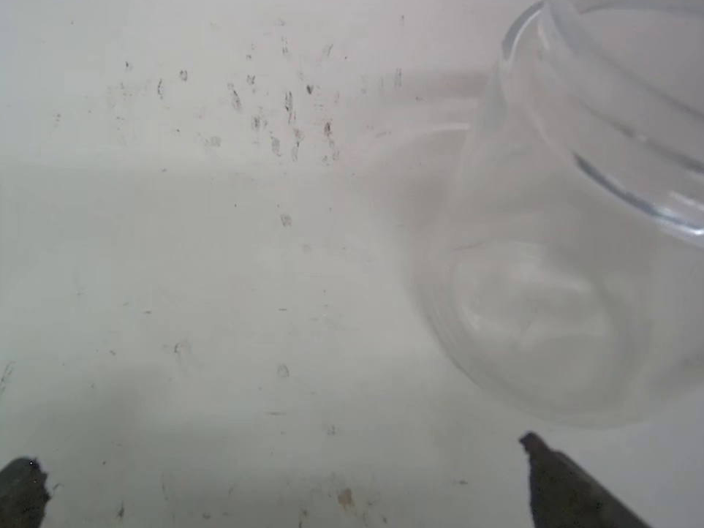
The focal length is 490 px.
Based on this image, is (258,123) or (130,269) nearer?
(130,269)

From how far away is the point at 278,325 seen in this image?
0.170 m

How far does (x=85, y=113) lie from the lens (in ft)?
0.691

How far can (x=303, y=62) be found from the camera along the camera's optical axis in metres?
0.249

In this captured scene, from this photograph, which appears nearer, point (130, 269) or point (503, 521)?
point (503, 521)

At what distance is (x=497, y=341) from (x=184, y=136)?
0.150 metres

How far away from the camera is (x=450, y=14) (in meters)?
0.287

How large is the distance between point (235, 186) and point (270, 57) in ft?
0.286

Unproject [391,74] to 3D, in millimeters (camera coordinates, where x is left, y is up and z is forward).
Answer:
(-19, 93, 250)

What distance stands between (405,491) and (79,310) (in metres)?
0.117

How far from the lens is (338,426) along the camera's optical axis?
0.513 feet

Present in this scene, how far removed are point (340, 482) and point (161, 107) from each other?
0.554 ft

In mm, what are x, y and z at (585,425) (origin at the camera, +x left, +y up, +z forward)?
(-70, -45, 169)

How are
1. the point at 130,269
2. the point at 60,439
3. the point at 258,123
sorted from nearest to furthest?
the point at 60,439, the point at 130,269, the point at 258,123

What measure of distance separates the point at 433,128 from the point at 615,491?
144 millimetres

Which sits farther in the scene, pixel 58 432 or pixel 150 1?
pixel 150 1

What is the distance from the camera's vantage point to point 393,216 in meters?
0.202

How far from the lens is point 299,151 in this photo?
21.4 centimetres

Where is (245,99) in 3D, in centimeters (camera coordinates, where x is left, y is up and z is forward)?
(5.2, 7.5, 22.8)

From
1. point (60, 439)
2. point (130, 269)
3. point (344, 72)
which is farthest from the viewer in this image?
point (344, 72)

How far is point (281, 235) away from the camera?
0.190 meters

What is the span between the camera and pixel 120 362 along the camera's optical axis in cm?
15.6

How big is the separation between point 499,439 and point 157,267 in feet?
0.410
